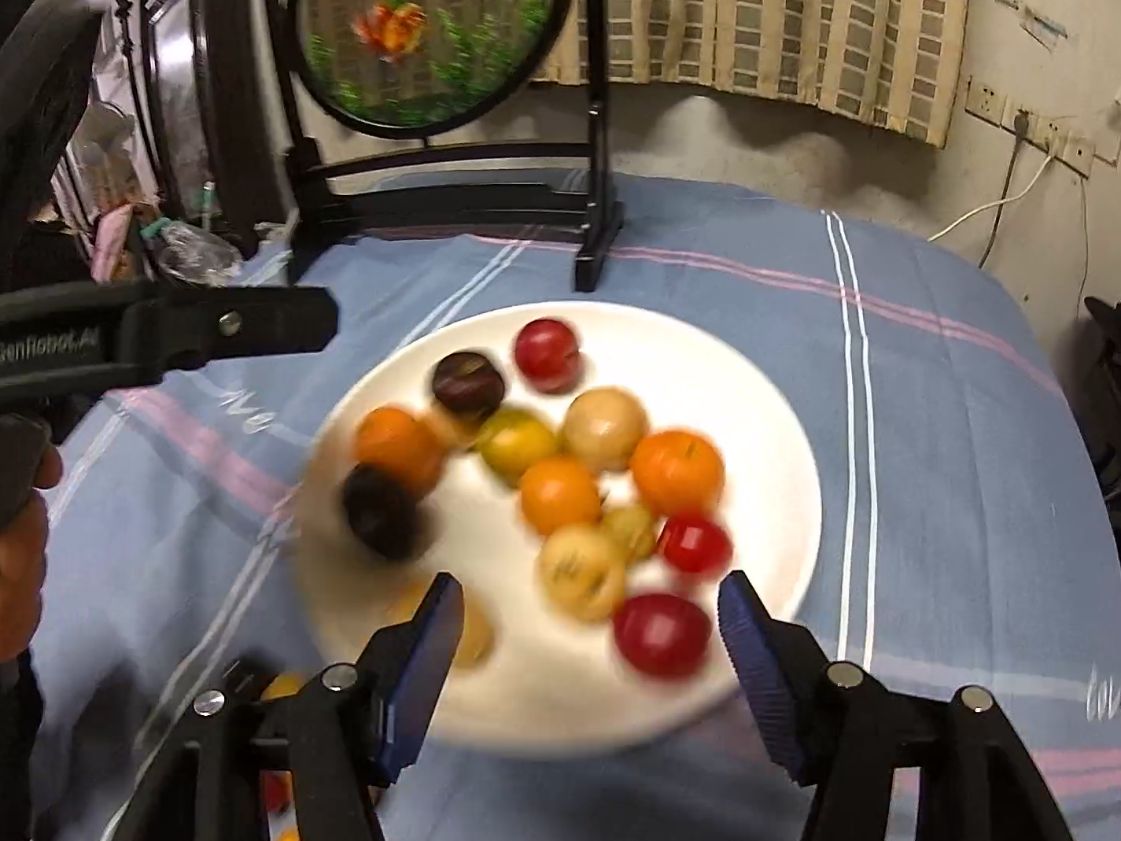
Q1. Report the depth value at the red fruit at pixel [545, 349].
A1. Approx. 26.4 centimeters

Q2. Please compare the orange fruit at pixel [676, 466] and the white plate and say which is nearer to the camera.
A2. The white plate

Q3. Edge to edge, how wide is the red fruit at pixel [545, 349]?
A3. Approx. 3.6 centimeters

